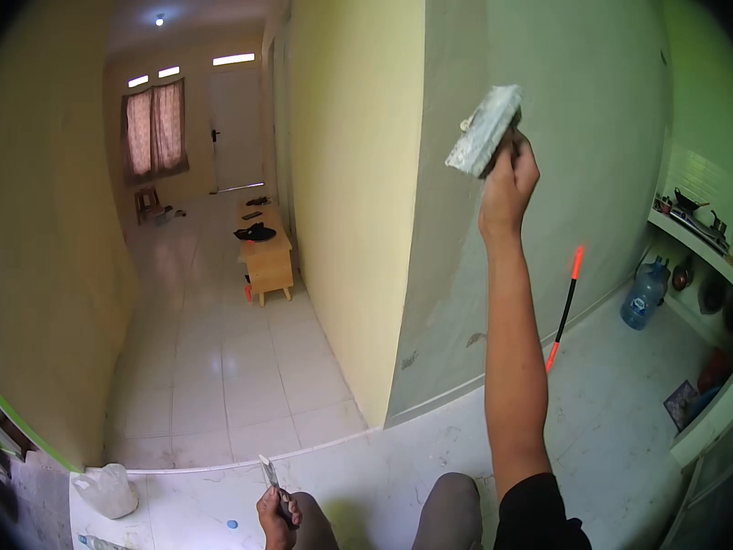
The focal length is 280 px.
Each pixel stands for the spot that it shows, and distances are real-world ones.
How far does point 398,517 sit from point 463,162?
95.5cm

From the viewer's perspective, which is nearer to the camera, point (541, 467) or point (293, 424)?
point (541, 467)

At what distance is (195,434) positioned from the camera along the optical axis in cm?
93.3

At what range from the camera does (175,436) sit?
900 mm

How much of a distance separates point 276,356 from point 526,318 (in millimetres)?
1345

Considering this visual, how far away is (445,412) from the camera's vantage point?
3.195 ft

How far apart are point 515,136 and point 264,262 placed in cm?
149.4

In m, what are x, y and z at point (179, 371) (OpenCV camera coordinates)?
(-0.988, 0.515, 1.192)

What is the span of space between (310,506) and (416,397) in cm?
50.2

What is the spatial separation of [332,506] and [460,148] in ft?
3.135

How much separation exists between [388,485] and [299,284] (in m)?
1.481

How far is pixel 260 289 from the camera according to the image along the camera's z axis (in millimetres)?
1653

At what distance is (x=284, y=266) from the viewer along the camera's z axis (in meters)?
1.578

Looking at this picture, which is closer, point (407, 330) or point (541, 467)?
point (541, 467)

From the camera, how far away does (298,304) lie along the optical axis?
5.852 ft

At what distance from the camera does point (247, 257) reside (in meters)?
1.559

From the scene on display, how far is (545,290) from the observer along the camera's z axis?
2.898 feet

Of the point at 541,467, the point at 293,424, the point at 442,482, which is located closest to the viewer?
the point at 541,467

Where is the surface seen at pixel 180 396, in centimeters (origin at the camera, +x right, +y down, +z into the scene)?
(-91.8, 59.9, 107.3)

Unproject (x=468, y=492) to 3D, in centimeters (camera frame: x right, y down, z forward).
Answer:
(23.8, 50.2, 47.4)

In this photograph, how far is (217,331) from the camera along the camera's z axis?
1500 mm

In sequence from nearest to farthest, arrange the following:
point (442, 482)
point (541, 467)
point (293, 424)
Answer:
point (541, 467) → point (442, 482) → point (293, 424)
